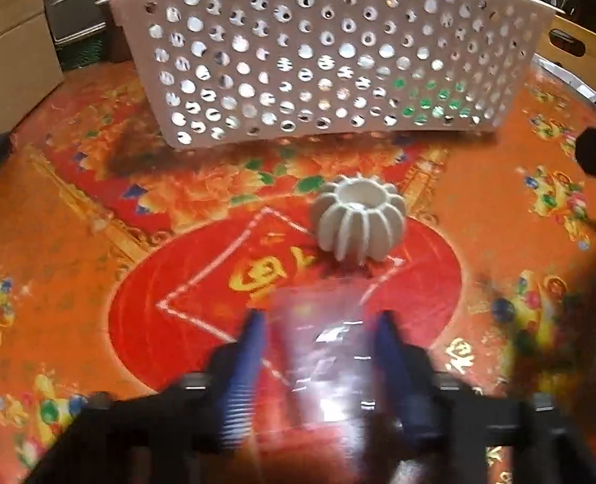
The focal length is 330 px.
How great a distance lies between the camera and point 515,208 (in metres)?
0.177

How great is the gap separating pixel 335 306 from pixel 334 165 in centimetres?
10.2

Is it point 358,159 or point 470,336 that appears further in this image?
point 358,159

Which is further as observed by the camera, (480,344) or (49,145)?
(49,145)

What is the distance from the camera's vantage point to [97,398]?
0.227ft

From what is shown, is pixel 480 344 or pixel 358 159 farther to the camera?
pixel 358 159

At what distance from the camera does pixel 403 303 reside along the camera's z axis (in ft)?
0.467

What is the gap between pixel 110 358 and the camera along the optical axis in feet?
0.421

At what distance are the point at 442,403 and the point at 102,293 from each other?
162mm

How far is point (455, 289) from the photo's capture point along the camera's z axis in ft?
0.475

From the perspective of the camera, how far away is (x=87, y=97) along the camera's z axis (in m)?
0.333

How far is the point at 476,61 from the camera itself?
0.163 metres

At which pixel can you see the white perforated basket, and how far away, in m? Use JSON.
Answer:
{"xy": [328, 66], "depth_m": 0.166}

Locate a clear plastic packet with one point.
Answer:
[328,355]

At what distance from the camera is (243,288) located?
15.2 centimetres

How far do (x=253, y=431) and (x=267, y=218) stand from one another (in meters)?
0.110

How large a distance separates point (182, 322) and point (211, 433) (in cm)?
8.4

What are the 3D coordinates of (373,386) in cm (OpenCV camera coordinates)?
(2.9, 5.8, 11.9)

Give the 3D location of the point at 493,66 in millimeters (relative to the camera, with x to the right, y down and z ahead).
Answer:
(128, -117, 167)
